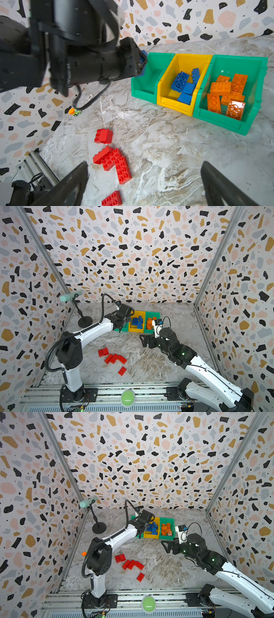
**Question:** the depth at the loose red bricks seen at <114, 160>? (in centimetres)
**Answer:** It's roughly 36.3 cm from the lens.

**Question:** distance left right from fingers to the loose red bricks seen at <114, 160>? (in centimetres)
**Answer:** 9.8 cm left or so.

